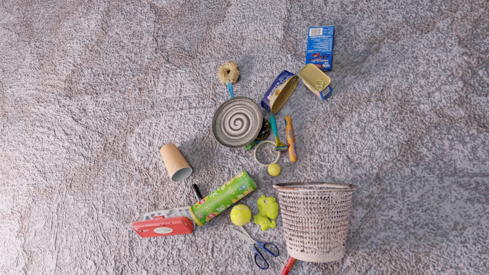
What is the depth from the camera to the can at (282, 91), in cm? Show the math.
Edge pixels: (292, 73), (267, 110)
Real span across the line of sight ≈ 14.6 cm
Span in pixels = sqrt((292 - 267)^2 + (110 - 73)^2) = 45 px
Focal length ≈ 350 px
Distance = focal length * real span / span in pixels = 350 * 14.6 / 45 = 113.6 cm
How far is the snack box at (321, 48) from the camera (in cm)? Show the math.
Edge pixels: (325, 26), (321, 70)
Real span across the line of sight ≈ 14.9 cm
Span in pixels = sqrt((325 - 321)^2 + (70 - 26)^2) = 44 px
Distance = focal length * real span / span in pixels = 350 * 14.9 / 44 = 118.5 cm
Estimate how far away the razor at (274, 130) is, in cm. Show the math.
Edge pixels: (272, 115), (280, 150)
Real span across the line of sight ≈ 11.7 cm
Span in pixels = sqrt((280 - 272)^2 + (150 - 115)^2) = 36 px
Distance = focal length * real span / span in pixels = 350 * 11.7 / 36 = 113.7 cm
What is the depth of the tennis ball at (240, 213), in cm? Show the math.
Edge pixels: (240, 204), (240, 225)
Real span across the line of sight ≈ 6.8 cm
Span in pixels = 225 - 204 = 21 px
Distance = focal length * real span / span in pixels = 350 * 6.8 / 21 = 113.3 cm
